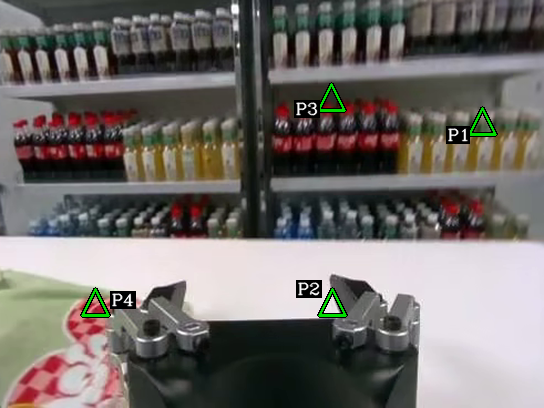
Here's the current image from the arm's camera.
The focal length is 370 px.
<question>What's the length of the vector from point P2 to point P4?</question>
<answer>Around 24.4 cm, point to point.</answer>
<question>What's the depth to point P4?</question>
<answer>About 33.9 cm.</answer>
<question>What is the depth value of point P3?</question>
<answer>Approximately 147.7 cm.</answer>
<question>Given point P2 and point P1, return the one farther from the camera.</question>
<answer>My answer is point P1.</answer>
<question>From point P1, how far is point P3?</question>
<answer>It comes to 53.7 cm.</answer>
